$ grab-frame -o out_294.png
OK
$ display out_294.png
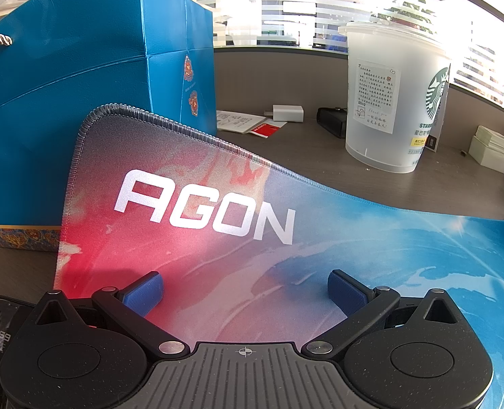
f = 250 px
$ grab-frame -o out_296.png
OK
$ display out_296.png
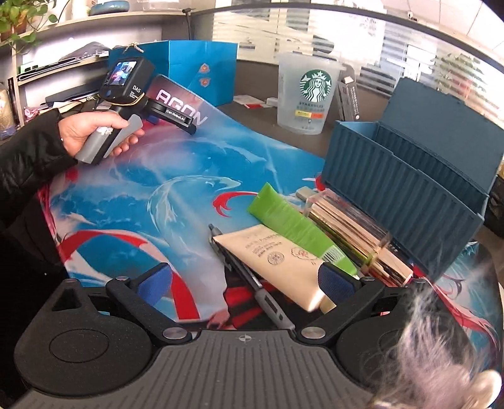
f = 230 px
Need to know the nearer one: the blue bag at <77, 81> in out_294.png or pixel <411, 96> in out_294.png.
Looks like the blue bag at <77, 81> in out_294.png.
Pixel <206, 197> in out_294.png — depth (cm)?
Roughly 16 cm from the viewpoint.
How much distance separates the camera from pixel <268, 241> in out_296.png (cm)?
About 21 cm from the camera.
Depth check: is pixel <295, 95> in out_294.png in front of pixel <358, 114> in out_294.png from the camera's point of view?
No.
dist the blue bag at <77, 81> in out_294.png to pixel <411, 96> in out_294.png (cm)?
Roughly 30 cm in a straight line.
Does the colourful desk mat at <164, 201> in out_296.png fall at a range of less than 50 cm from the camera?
Yes.
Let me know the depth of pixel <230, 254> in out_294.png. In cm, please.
I'd say 17 cm.
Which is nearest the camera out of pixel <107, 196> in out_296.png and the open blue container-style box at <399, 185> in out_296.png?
It's the open blue container-style box at <399, 185> in out_296.png.
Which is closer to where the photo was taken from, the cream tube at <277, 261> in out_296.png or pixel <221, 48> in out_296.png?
the cream tube at <277, 261> in out_296.png
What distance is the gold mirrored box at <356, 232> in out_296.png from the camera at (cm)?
About 20 cm.
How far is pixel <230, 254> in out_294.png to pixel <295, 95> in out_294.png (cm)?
36 cm or so.
